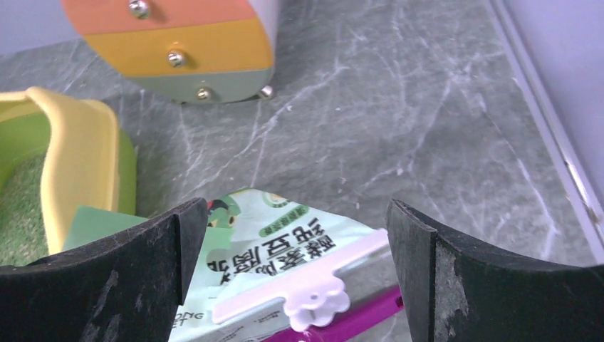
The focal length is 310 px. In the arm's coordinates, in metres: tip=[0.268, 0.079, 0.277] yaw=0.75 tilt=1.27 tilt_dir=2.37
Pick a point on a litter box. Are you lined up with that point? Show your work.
Litter box: at (53, 124)
Spot straight below the gripper: (323, 246)
Error right in the picture ≈ -0.314 m
Error up in the picture ≈ 0.144 m
Picture right, in the arm's axes = (cos(yaw), sin(yaw)) = (cos(0.75), sin(0.75)) = (0.732, 0.682)
Picture up, in the arm's axes = (-sin(yaw), cos(yaw)) = (-0.682, 0.732)
Move = error right * picture right + error up * picture up = -0.314 * (0.732, 0.682) + 0.144 * (-0.682, 0.732) = (-0.328, -0.109) m
Target = tip + move = (0.268, 0.079) + (-0.328, -0.109) = (-0.060, -0.030) m
Distance to move = sqrt((-0.328)^2 + (-0.109)^2) = 0.346 m
Lined up (within 0.02 m)? 0.346 >= 0.02, so no
